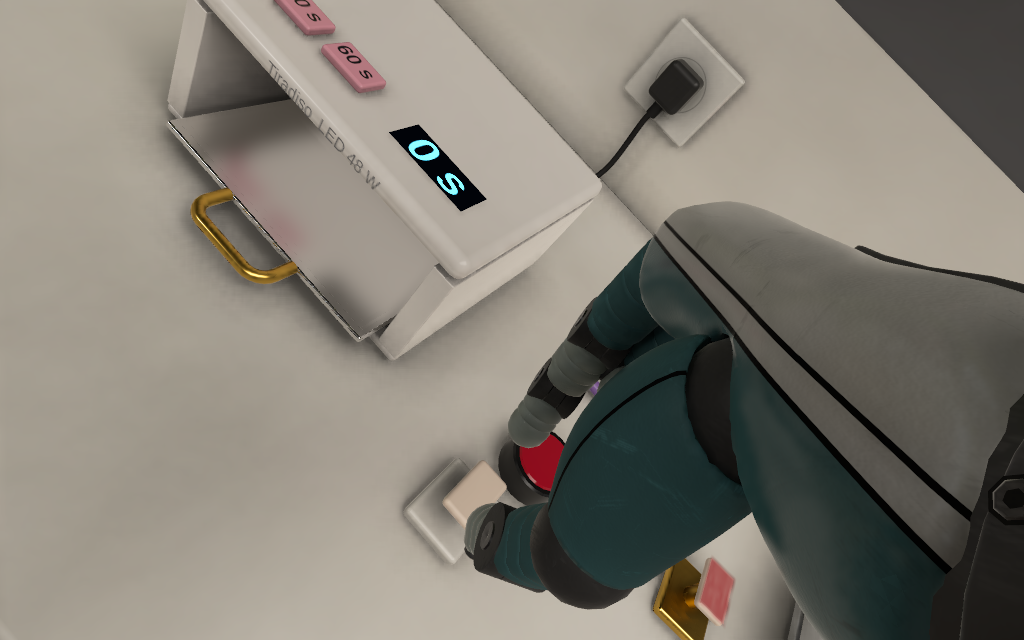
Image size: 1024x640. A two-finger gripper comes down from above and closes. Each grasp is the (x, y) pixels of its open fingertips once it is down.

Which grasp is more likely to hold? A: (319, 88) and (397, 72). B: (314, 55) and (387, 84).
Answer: A

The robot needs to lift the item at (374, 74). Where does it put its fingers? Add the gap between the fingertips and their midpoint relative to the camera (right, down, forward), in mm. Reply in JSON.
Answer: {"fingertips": [[323, 74], [378, 66]], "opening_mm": 43, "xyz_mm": [-91, -142, 341]}

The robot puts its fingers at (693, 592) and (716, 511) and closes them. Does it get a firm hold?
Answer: No

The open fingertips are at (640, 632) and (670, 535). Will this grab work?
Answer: No

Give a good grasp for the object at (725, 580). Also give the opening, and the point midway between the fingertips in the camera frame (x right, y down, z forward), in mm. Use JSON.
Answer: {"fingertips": [[662, 574], [717, 628]], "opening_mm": 51, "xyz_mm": [118, 186, 397]}

